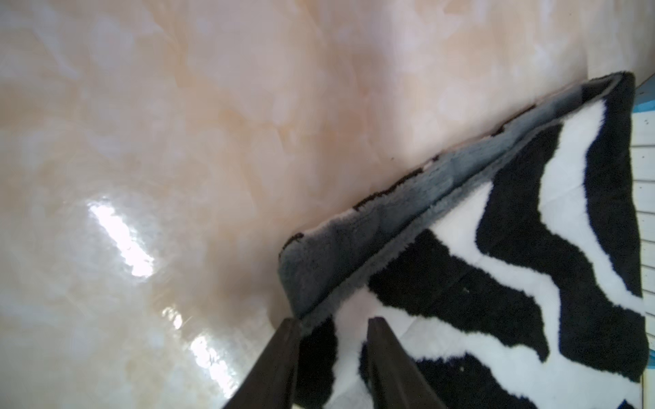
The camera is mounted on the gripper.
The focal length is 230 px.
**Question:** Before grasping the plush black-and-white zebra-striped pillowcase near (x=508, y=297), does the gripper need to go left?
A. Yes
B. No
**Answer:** B

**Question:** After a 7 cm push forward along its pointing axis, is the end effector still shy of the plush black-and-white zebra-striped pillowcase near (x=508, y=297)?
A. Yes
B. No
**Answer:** B

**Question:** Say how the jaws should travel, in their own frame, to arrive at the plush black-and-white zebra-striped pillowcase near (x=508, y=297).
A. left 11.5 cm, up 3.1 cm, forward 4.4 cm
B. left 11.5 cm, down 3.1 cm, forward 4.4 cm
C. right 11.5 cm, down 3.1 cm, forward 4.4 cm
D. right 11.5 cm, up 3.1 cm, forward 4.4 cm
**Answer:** C

